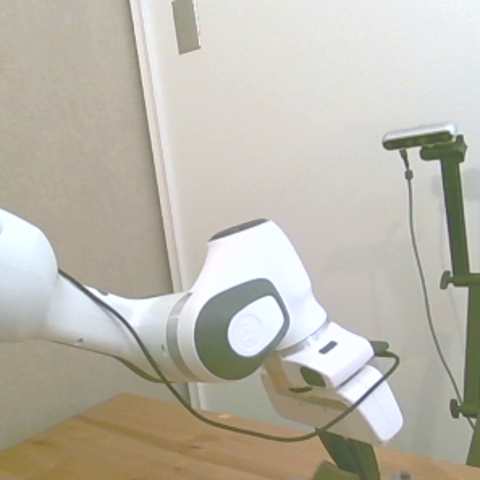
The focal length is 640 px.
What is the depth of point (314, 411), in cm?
72.2
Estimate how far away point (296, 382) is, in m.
0.67
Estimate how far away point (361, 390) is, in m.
0.63
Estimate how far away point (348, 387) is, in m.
0.63
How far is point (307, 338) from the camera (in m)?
0.66
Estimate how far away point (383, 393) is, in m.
0.63
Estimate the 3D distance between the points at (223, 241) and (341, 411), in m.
0.22
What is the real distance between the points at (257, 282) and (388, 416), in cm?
18.7
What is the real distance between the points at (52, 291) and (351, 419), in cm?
33.5
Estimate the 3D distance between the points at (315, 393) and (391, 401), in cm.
9.2
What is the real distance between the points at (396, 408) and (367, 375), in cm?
4.4
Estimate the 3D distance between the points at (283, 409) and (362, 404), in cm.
17.9
